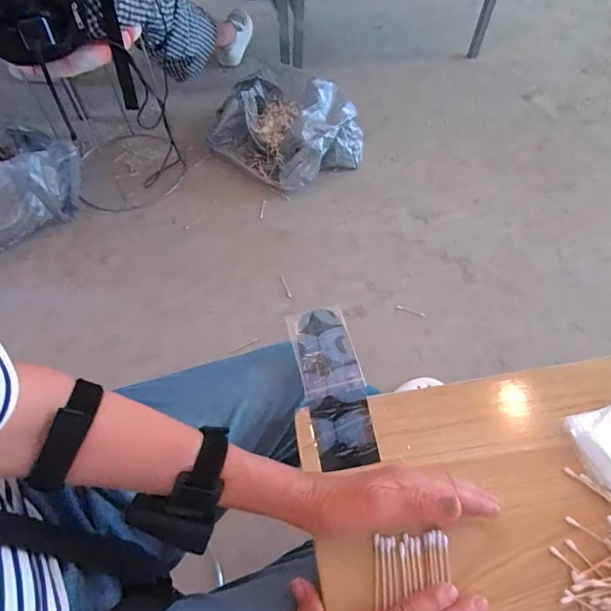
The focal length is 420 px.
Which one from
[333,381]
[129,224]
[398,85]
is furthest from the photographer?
[398,85]

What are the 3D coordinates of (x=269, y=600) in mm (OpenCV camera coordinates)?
(-32, 263, 378)

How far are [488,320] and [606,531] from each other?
0.78 metres

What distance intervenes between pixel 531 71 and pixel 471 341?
48.00 inches

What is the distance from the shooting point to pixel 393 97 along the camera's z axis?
1.59 metres

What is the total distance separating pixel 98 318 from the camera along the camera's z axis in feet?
3.64

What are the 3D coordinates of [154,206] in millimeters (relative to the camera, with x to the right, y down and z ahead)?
(-450, -294, 1261)

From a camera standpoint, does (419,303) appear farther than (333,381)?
Yes

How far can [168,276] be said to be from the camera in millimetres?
1141

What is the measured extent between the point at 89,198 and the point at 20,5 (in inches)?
19.85

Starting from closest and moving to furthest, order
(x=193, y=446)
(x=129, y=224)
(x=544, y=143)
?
(x=193, y=446) → (x=129, y=224) → (x=544, y=143)

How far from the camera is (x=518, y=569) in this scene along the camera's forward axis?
374 mm

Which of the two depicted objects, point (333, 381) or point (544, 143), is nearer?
point (333, 381)

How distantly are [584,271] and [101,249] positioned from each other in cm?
134.1

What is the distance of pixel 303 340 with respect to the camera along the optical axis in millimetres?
482

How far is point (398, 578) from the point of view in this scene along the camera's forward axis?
1.206 ft

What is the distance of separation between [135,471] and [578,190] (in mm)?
1497

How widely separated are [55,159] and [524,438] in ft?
4.03

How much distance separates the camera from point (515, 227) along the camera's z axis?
1.25 m

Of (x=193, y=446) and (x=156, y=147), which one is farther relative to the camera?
(x=156, y=147)

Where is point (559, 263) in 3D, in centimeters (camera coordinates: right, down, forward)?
(70.9, -11.8, 118.4)

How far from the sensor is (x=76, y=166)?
1.23 metres

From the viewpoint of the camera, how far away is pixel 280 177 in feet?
4.23
